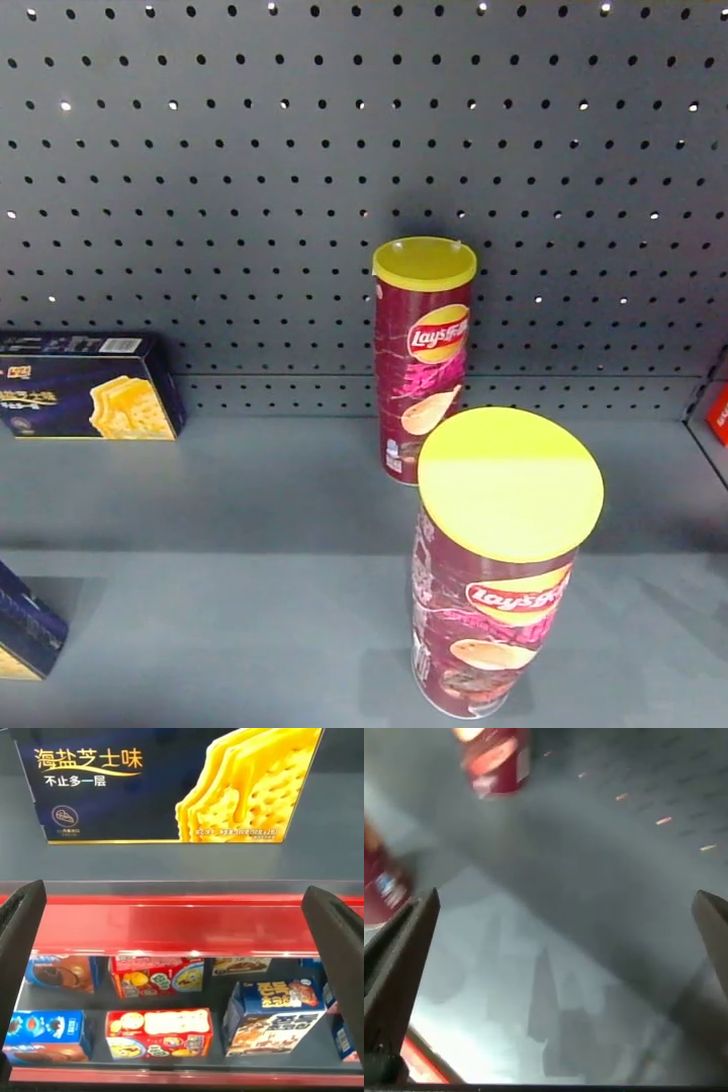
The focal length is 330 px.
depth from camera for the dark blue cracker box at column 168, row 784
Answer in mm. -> 188 millimetres
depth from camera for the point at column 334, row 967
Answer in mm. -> 108 millimetres
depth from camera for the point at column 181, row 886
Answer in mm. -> 203 millimetres
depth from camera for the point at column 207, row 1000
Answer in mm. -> 563 millimetres
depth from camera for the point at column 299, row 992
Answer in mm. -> 431 millimetres
